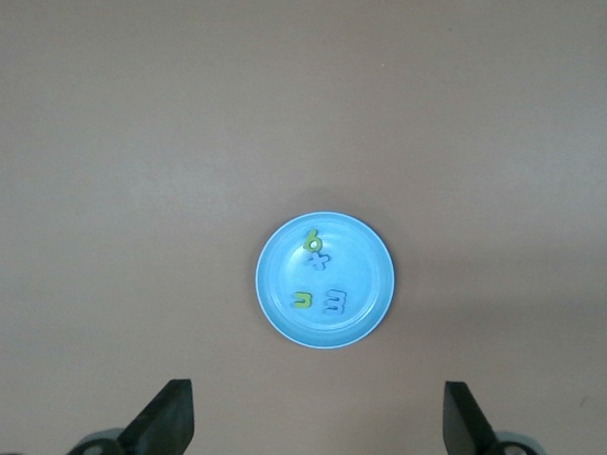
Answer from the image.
- the blue plate span across (cm): 19.9
